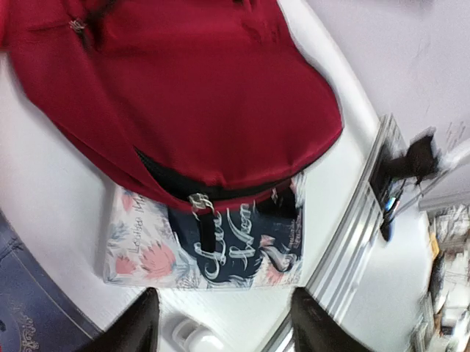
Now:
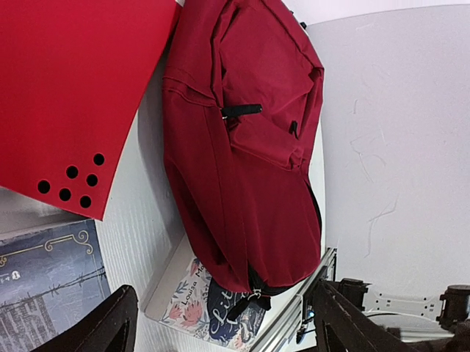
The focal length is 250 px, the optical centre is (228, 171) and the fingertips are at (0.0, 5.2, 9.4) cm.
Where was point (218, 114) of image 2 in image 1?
[69, 31]
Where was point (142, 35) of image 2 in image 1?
out of view
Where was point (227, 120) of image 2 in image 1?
[91, 26]
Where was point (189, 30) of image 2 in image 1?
out of view
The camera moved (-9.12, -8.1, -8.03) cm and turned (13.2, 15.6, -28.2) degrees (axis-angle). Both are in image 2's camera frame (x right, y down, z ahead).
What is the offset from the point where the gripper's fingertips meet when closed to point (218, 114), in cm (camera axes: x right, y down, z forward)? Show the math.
In image 1: (69, 31)
Lens distortion: too large to triangulate
Depth ≈ 22.1 cm
Right of the camera ≈ -0.9 cm
Down from the camera ≈ -5.2 cm
From the fingertips = (right, down, depth) - fingertips = (-0.9, -5.2, 22.1) - (0.0, 5.2, 9.4) = (-0.9, -10.4, 12.7) cm
Between the fingers? no
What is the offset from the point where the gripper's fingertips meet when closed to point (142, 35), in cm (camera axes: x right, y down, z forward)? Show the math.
In image 1: out of view, so can't triangulate
Depth ≈ 17.8 cm
Right of the camera ≈ -7.2 cm
Down from the camera ≈ -11.3 cm
From the fingertips = (right, down, depth) - fingertips = (-7.2, -11.3, 17.8) - (0.0, 5.2, 9.4) = (-7.2, -16.5, 8.4) cm
Between the fingers? no
